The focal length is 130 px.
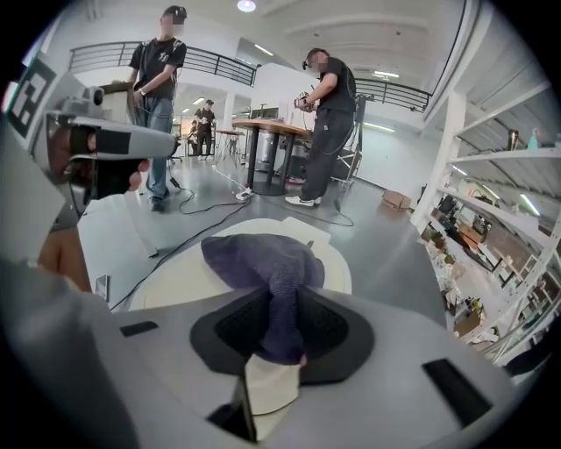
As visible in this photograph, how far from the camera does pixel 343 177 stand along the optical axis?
2.302 meters

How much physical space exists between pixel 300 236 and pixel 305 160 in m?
2.095

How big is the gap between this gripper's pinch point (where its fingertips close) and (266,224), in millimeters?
157

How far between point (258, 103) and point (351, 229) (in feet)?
16.703

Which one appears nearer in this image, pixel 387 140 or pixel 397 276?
pixel 397 276

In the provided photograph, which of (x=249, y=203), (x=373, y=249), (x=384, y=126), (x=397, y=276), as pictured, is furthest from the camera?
(x=384, y=126)

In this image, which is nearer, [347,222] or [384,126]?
[347,222]

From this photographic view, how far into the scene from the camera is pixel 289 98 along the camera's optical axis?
2980 millimetres

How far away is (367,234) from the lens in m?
1.122

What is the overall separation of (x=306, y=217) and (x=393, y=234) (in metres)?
1.044

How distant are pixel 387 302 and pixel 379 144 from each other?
556.7 cm

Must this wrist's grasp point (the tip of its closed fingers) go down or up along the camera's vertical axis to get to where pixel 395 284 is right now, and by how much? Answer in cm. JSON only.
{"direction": "down", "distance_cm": 36.0}

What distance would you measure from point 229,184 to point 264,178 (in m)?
0.699

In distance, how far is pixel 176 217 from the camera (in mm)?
841

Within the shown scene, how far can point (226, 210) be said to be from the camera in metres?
1.053

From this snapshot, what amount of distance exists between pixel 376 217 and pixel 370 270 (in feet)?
3.837

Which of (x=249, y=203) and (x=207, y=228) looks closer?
(x=207, y=228)

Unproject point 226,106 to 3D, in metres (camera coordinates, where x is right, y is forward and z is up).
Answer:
(-1.998, 3.713, 4.114)

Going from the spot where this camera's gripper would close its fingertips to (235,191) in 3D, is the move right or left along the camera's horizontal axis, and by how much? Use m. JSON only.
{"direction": "left", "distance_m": 0.526}

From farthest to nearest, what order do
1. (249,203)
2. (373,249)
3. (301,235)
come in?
(249,203) → (373,249) → (301,235)

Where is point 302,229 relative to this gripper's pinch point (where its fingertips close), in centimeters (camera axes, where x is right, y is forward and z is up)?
(5.1, 16.6, 3.3)

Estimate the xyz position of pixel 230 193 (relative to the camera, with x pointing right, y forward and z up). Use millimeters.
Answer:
(-560, 1391, 293)

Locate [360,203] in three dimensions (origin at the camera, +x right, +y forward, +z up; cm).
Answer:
(127.7, 194.5, 25.8)

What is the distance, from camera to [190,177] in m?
1.701

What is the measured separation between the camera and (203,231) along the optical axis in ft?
2.553

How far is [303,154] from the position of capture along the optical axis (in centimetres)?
198.1

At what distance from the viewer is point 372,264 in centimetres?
78.1
